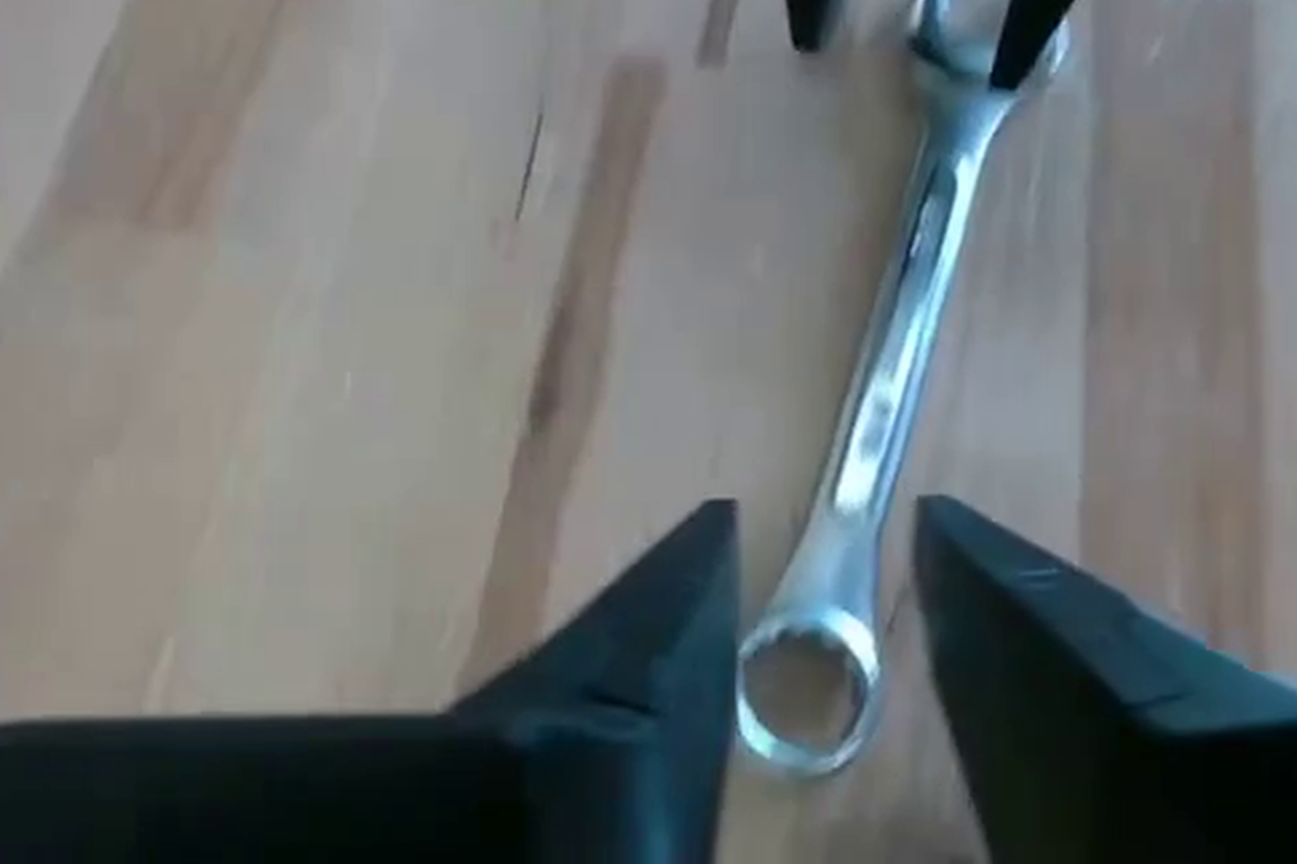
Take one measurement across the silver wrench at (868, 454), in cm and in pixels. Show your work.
Actual size ≈ 12.8 cm
Endpoints: (780, 766), (985, 42)
Apparent size = sqrt((985 - 780)^2 + (766 - 42)^2) = 752 px
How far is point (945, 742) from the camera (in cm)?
12.3
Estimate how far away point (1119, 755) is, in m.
0.058
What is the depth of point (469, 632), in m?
0.126
